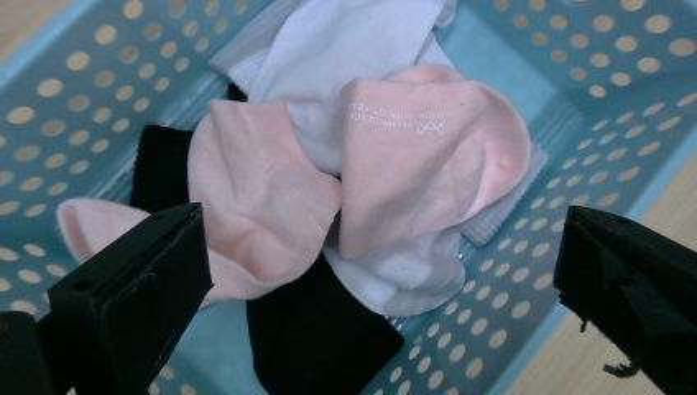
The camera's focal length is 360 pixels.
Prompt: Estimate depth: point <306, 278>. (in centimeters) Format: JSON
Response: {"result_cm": 19.8}

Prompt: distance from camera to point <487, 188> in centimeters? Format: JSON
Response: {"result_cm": 19.2}

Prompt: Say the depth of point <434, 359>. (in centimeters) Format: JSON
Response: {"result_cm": 16.8}

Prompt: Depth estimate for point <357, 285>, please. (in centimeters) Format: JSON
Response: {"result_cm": 20.0}

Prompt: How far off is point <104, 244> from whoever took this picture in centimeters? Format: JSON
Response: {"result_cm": 16.1}

